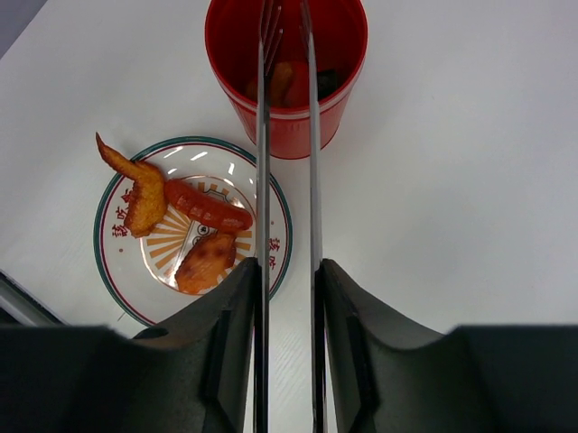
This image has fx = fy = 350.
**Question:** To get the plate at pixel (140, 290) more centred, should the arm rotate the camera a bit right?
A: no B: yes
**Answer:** A

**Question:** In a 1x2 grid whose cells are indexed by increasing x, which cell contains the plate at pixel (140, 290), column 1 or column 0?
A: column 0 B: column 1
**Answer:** A

